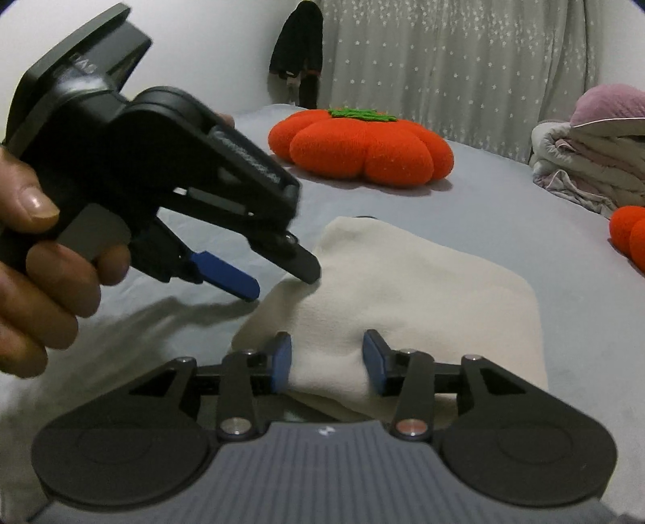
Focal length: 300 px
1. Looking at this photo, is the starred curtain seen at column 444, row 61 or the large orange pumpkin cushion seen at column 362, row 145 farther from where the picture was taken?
The starred curtain
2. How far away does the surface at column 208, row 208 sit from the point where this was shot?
4.7 inches
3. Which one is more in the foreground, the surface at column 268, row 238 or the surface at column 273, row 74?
The surface at column 268, row 238
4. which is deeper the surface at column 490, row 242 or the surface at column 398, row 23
The surface at column 398, row 23
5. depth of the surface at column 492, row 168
33.8 inches
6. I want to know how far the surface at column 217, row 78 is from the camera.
70.6 inches
